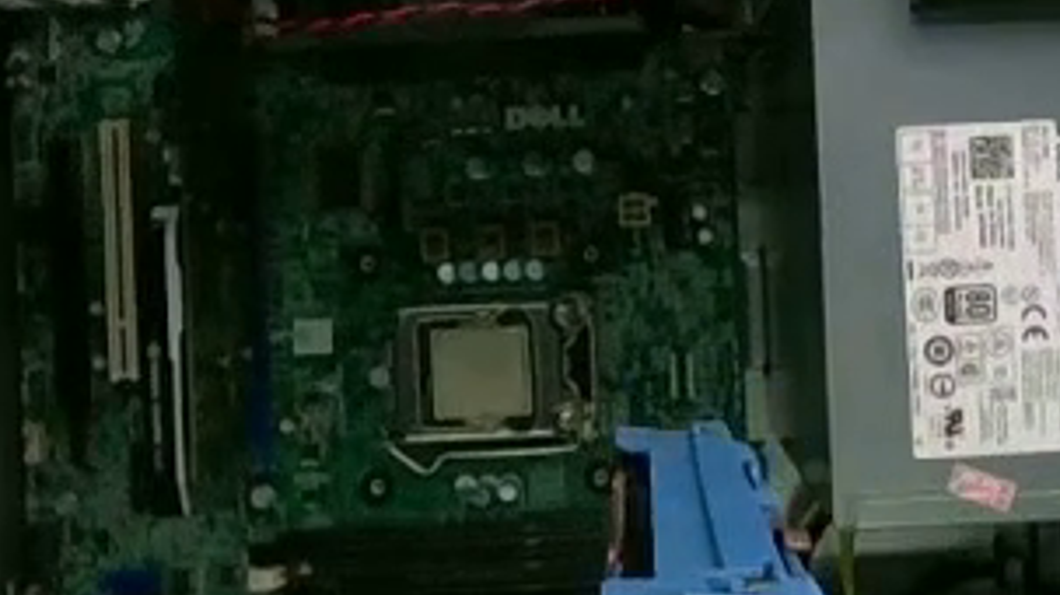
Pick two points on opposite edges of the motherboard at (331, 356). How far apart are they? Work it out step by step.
Actual size: about 24.1 cm
Opposite edges: (21, 364), (742, 346)
Size in pixels = sqrt((742 - 21)^2 + (364 - 346)^2) = 721 px
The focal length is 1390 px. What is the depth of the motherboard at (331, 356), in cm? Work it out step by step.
Depth = focal length * actual size / size in pixels = 1390 * 24.1 / 721 = 46.5 cm
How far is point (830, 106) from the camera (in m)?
0.324
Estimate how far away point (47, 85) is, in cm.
46.3
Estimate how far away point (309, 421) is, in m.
0.462
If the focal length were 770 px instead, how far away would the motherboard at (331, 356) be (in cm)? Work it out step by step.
Depth = focal length * actual size / size in pixels = 770 * 24.1 / 721 = 25.7 cm
